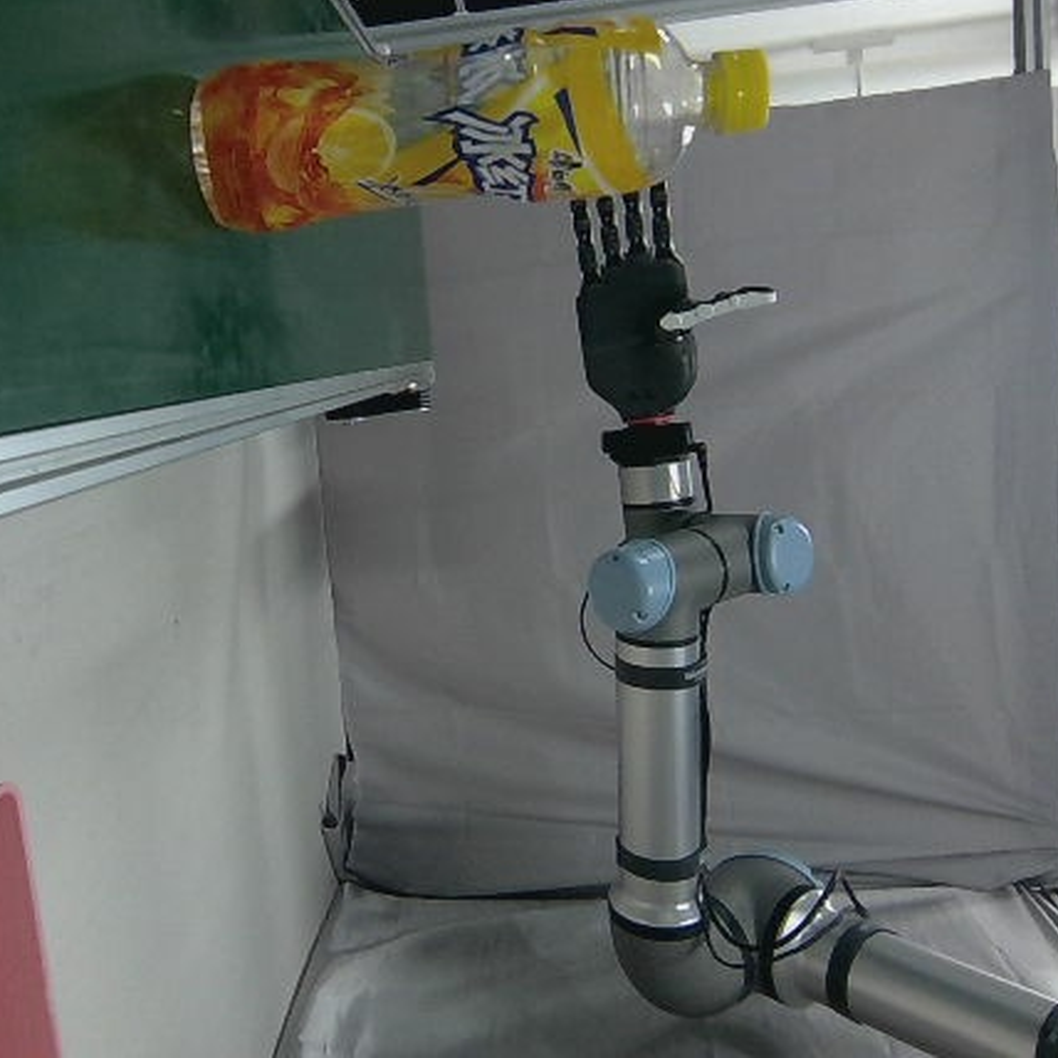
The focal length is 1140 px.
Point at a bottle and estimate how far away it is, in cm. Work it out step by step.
Pixel: (589, 107)
Endpoints: (473, 44), (489, 194)
Size in the image = √((489 - 473)² + (194 - 44)²) = 151 px
Actual size ≈ 5.7 cm
Depth = focal length × actual size / size in the image = 1140 × 5.7 / 151 = 43.0 cm
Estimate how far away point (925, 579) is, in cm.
142.1
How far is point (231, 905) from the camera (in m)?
1.03
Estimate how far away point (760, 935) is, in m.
1.08
